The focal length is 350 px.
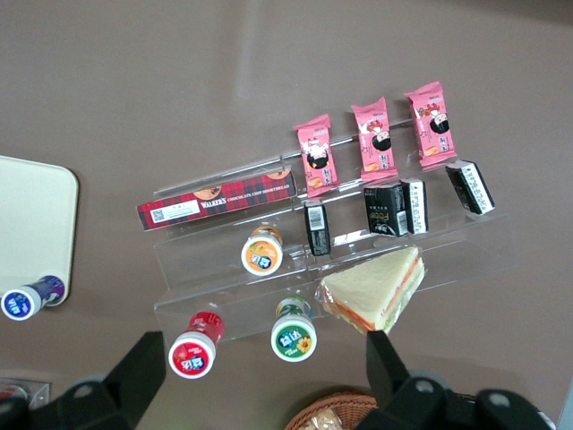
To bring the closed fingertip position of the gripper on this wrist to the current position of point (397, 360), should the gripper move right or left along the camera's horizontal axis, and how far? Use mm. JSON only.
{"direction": "right", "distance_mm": 45}

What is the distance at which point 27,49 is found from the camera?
1.934ft

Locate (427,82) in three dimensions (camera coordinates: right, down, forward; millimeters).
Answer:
(234, -227, 586)

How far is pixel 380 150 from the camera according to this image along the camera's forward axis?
0.537 meters

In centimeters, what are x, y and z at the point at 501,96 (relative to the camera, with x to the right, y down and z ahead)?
(36.3, -20.5, 58.7)

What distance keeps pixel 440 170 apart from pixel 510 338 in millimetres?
351

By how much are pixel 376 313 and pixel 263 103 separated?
1.304 feet

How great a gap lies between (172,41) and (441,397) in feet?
2.125

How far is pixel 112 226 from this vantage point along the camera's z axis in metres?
0.632

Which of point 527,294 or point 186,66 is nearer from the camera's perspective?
point 186,66

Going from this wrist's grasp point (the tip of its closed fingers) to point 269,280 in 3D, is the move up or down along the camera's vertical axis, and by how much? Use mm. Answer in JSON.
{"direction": "down", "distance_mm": 63}

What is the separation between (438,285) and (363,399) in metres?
0.248

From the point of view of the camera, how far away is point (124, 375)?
0.106 m

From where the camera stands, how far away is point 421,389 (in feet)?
0.308

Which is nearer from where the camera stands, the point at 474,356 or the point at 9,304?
the point at 9,304

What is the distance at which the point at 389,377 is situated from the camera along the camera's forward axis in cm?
10.5

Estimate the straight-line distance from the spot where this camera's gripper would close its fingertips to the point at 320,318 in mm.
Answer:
521

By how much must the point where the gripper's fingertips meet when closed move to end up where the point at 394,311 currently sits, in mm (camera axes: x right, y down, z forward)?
(133, 61, 255)

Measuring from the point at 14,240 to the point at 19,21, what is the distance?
1.258 ft

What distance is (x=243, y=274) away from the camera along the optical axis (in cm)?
61.8

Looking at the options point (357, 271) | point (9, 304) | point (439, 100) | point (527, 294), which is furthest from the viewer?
point (527, 294)

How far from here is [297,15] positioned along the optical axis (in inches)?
22.60

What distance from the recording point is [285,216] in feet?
1.957

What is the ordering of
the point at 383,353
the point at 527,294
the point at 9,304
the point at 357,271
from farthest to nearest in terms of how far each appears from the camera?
the point at 527,294 > the point at 9,304 > the point at 357,271 > the point at 383,353

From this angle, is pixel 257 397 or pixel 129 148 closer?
pixel 129 148

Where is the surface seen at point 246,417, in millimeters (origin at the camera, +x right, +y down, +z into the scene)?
(-87, 404, 683)

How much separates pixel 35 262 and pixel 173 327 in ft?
0.949
